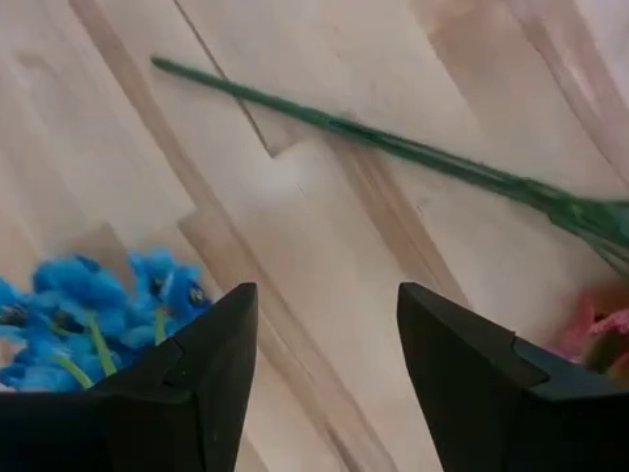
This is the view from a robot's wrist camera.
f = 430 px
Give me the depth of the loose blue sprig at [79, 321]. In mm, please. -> 173 mm
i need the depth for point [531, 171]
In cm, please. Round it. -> 19 cm
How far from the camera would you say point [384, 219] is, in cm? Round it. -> 20 cm
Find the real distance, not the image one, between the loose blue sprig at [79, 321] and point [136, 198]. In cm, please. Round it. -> 7 cm
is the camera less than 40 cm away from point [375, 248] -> Yes
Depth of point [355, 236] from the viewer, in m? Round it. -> 0.20 m
